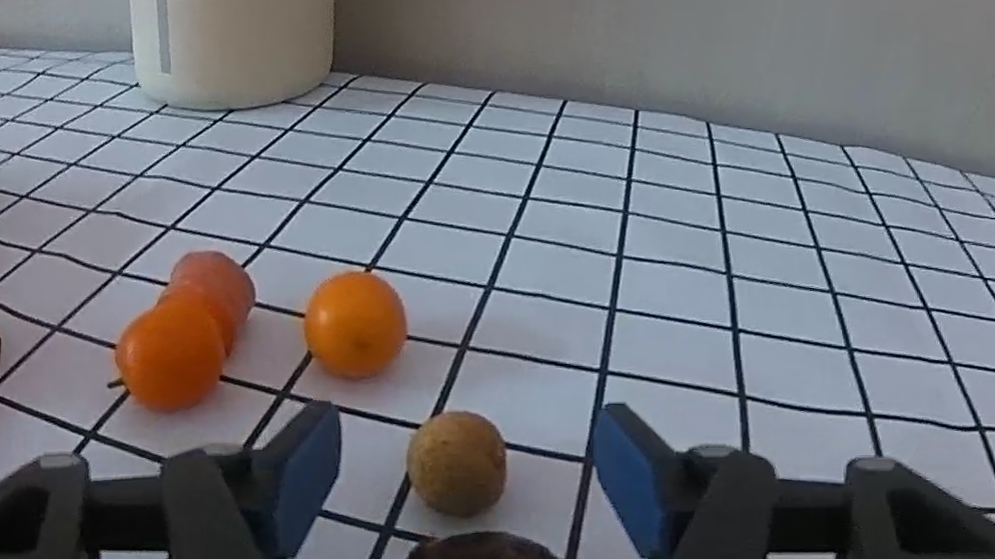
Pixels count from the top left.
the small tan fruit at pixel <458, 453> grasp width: 2.5 centimetres.
